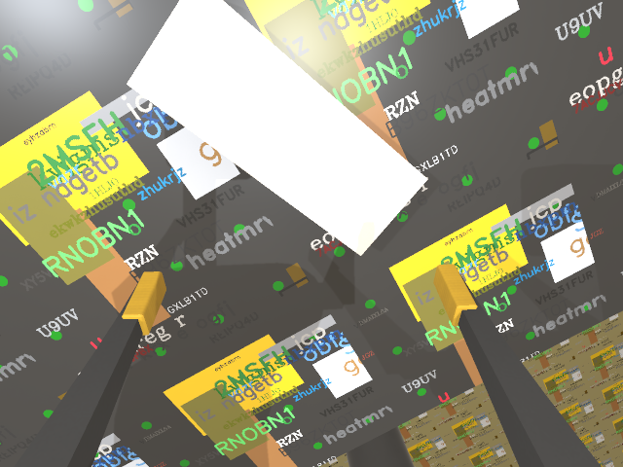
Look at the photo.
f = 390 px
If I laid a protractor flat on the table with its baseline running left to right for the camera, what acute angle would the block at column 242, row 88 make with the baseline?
39 degrees.

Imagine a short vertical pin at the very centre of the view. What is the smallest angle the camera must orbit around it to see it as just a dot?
21 degrees.

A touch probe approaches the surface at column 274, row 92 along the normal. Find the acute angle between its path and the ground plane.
90 degrees.

